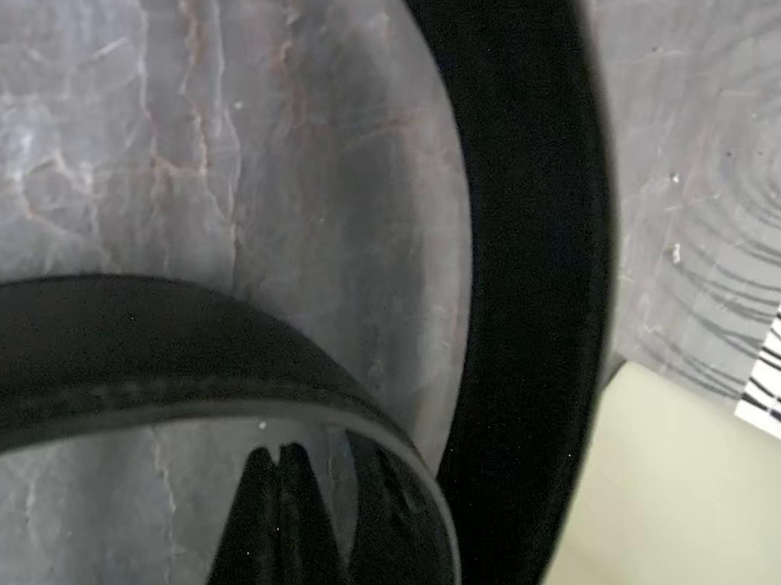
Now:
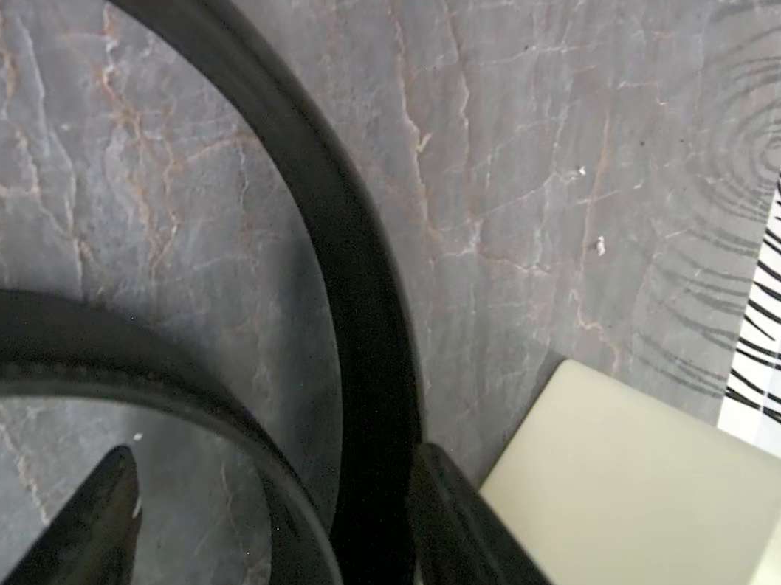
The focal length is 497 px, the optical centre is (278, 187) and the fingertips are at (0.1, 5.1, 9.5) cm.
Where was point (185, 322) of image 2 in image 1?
[319, 315]
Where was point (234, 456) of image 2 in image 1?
[341, 447]
